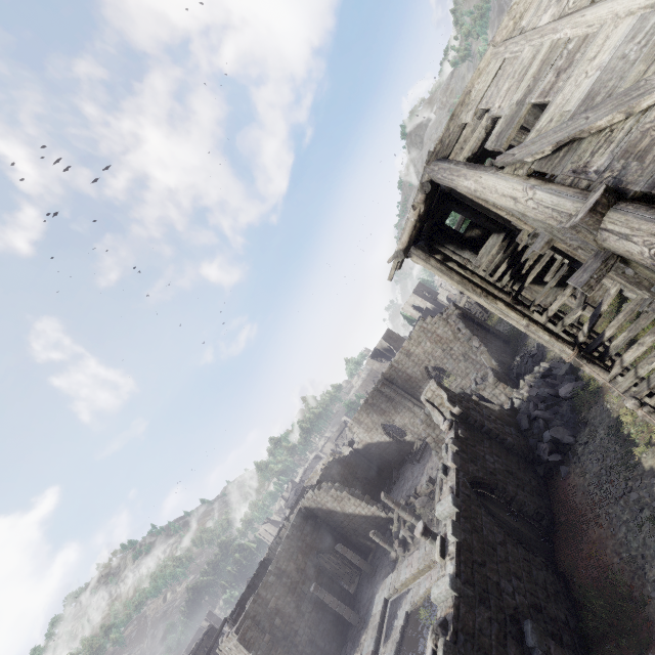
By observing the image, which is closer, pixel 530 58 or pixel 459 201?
pixel 530 58

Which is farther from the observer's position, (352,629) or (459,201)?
(352,629)

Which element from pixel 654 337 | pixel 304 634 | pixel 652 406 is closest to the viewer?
pixel 652 406

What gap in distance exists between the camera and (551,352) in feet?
63.9

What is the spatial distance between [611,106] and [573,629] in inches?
470

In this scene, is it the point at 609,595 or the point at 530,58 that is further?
the point at 609,595

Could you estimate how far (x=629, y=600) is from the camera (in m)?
8.06

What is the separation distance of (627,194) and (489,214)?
23.9ft

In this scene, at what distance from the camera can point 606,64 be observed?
4.47 metres

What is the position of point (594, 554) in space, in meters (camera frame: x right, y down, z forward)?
(7.88, 6.70, 9.68)

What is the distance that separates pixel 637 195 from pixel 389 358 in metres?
65.1

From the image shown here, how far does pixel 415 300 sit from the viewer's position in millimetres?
78250

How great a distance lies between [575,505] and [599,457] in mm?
1850

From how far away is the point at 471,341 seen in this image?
25.6 metres

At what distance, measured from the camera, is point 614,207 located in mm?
3561

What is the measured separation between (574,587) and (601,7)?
13.7m

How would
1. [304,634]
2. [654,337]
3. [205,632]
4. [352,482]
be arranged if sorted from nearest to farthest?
[654,337] → [304,634] → [352,482] → [205,632]

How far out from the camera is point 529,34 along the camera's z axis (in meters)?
6.14

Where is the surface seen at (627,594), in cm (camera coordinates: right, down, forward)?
(742, 658, 809)

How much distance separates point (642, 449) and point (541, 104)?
1249 centimetres

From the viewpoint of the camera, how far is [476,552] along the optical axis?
360 inches

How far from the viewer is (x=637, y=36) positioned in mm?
4180

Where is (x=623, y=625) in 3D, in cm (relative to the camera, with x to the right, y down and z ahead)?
(714, 719, 789)
